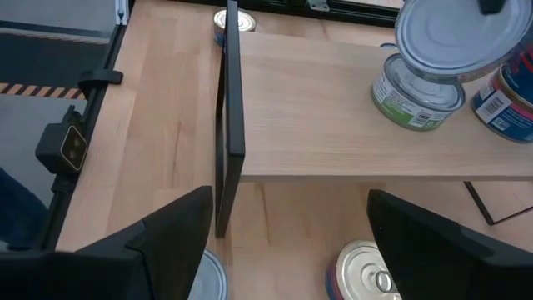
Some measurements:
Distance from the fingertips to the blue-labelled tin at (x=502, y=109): 29.5 cm.
